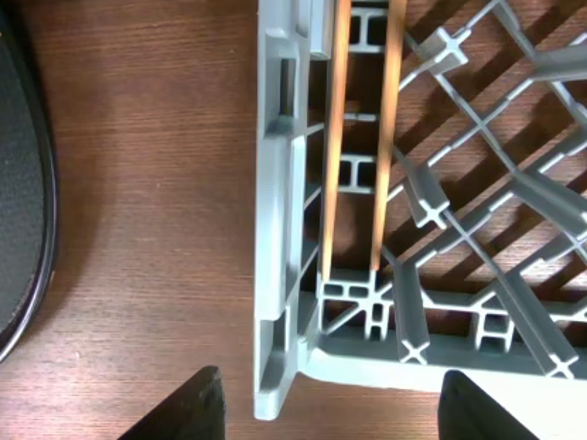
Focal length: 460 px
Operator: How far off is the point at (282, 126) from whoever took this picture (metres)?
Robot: Estimated at 0.155 metres.
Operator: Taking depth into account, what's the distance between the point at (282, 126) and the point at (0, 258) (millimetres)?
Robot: Close to 239 millimetres.
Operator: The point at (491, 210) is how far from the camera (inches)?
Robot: 8.7 inches.
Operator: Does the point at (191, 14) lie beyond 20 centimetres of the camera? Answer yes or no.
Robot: yes
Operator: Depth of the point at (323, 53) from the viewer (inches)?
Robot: 7.6 inches.
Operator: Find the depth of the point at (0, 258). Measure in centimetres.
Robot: About 30.1 centimetres.
